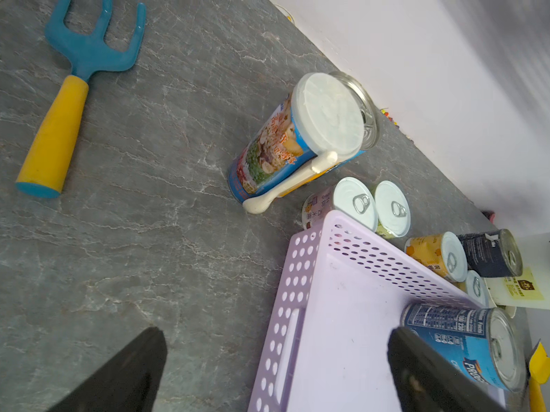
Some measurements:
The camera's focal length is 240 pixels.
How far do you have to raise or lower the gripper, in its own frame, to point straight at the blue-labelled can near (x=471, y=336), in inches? It's 6.7 in down in the gripper's frame.
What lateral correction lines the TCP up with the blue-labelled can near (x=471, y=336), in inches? Best guess: 9.4 in to the right.
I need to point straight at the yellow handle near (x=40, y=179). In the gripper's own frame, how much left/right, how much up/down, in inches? Go 6.7 in to the left and 1.0 in up.
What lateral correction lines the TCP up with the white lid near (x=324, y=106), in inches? Best guess: 1.5 in to the right.
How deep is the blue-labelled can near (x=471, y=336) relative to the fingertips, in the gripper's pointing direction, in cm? Around 12.3 cm forward.
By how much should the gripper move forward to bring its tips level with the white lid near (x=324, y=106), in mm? 119 mm.
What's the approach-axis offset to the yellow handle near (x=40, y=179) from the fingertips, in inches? About 3.9 in, forward only.
